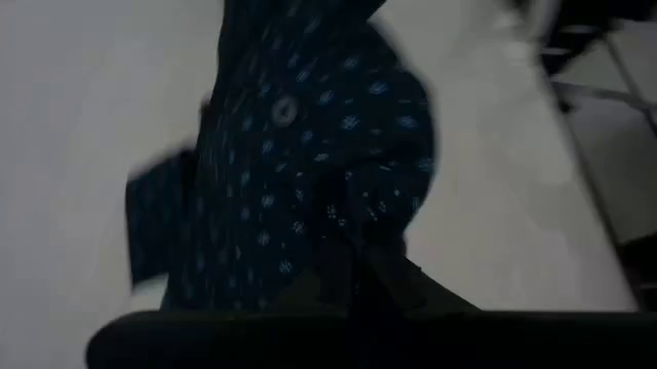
Out of point x=448, y=191 and point x=4, y=257, which one is the farther away?
Answer:
point x=448, y=191
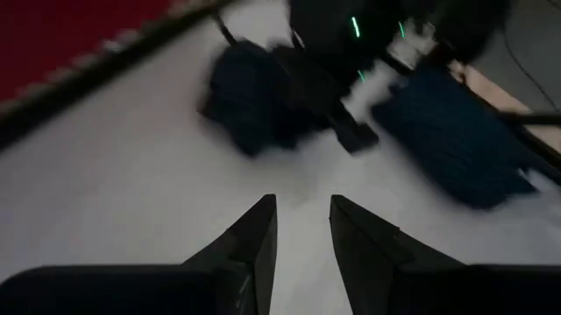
Out of point x=28, y=234 and point x=236, y=153, which one is the farther away?
Answer:
point x=236, y=153
